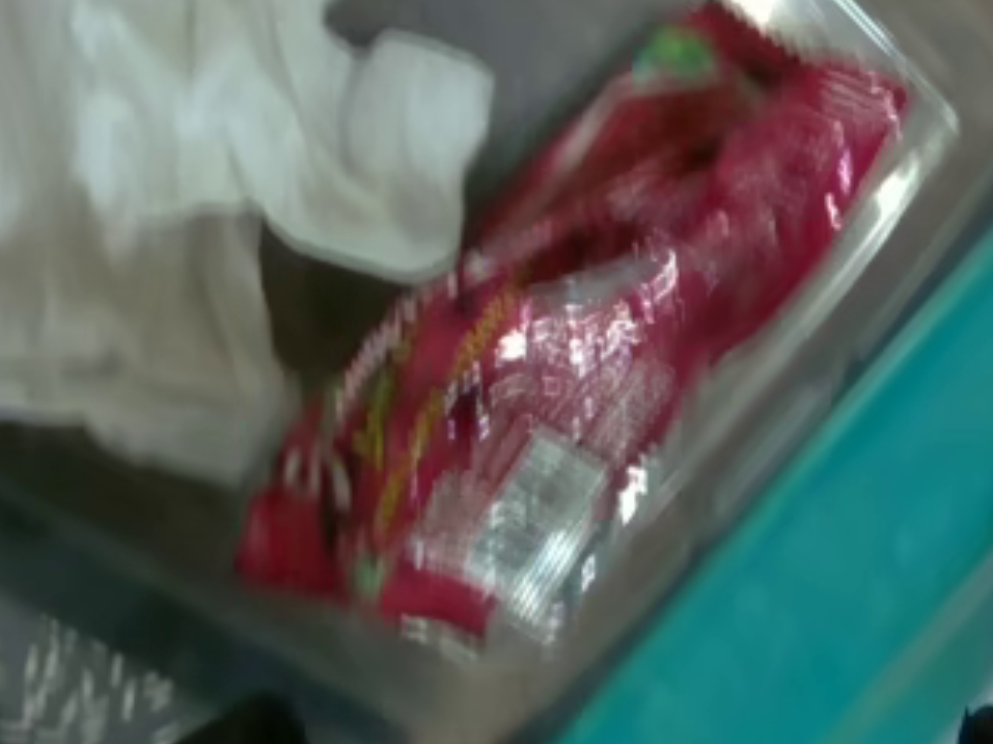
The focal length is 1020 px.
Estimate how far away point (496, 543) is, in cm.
20.9
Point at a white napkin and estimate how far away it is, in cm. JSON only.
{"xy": [138, 104], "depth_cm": 15.6}
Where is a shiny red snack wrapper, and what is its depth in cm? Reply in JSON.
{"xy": [456, 480], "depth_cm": 19.9}
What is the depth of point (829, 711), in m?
0.25
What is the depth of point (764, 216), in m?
0.18
